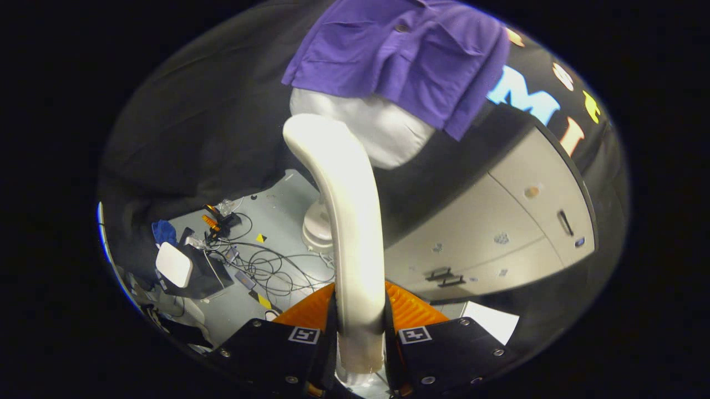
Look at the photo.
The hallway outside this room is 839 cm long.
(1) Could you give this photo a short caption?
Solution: Robot gripper near a purple garment
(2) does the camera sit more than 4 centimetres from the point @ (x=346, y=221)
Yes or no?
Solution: Yes
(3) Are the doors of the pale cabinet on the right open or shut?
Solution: The cabinet doors look shut.
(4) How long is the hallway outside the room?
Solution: The hallway is 839 cm long.
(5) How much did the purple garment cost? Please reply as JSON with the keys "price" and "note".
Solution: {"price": null, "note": "The photo can't show what the garment cost."}
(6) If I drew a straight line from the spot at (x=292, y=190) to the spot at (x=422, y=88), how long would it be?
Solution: 101.7 centimetres
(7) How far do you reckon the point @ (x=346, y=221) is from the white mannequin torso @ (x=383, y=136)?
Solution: 25.5 centimetres
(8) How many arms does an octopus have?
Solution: An octopus has eight arms.
